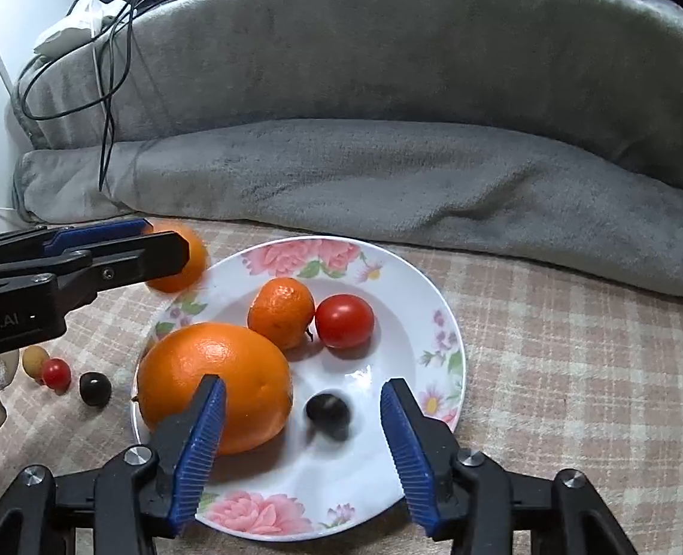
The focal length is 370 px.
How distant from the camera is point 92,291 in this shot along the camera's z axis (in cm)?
11.2

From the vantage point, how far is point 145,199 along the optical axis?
32.8 centimetres

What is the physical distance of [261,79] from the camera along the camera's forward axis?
0.266m

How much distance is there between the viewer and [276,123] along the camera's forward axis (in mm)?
280

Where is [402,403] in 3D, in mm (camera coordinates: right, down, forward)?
(18, 36, 102)

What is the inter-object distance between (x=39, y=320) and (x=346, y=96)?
0.830 feet

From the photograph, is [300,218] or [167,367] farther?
[300,218]

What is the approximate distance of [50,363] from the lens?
0.207 meters

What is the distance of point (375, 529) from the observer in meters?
0.145

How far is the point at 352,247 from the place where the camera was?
0.230 metres

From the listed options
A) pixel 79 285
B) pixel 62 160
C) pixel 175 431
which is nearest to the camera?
pixel 175 431

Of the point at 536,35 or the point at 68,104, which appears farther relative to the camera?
the point at 68,104

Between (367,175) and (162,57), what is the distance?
0.217m

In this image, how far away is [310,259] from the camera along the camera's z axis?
236 millimetres

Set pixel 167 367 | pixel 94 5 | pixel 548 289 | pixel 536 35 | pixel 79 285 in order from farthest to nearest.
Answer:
pixel 94 5
pixel 548 289
pixel 536 35
pixel 167 367
pixel 79 285

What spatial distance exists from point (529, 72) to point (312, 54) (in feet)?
0.516

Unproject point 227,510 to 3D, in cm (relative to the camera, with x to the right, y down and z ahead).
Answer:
(-4.8, 10.3, 13.4)

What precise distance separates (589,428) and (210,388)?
0.650ft

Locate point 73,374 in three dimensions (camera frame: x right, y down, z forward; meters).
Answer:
(-0.205, 0.074, 0.223)

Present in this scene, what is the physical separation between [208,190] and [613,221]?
0.323 m

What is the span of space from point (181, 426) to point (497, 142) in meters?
0.248

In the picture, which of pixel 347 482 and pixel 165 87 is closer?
pixel 347 482

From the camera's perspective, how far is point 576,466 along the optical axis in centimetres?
14.9
